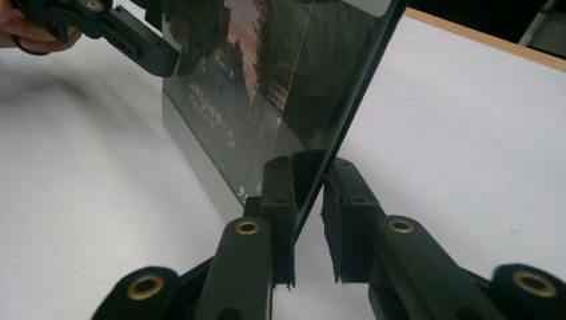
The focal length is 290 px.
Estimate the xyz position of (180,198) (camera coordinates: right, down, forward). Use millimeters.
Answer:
(-63, 24, 180)

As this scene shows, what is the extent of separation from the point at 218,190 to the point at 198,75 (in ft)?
0.22

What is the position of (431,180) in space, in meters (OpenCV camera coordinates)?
(0.103, 0.014, 0.200)

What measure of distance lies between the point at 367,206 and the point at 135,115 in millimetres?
216

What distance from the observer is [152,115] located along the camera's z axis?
233 mm

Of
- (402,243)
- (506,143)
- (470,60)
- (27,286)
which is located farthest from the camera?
(470,60)

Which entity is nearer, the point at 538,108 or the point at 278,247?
the point at 278,247

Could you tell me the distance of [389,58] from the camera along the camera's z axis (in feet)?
1.03

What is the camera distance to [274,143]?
10.3cm

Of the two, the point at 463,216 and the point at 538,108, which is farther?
the point at 538,108

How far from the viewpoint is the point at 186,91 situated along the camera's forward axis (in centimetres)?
17.8

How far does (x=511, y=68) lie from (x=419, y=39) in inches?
4.03

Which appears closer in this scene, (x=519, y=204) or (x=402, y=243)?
(x=402, y=243)

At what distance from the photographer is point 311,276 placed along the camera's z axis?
0.496 ft

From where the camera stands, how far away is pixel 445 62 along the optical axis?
31.6cm

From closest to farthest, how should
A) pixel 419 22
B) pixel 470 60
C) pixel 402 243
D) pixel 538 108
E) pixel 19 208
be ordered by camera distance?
pixel 402 243 → pixel 19 208 → pixel 538 108 → pixel 470 60 → pixel 419 22

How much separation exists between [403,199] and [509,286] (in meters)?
0.14

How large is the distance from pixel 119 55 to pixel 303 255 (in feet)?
0.90

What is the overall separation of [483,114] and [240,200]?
23.4 cm

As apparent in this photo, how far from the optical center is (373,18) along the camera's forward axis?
0.06 meters

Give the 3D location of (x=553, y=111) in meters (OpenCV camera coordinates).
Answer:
(0.246, -0.044, 0.262)

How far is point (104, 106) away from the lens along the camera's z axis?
23.8 cm

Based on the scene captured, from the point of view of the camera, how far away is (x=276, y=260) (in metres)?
0.08
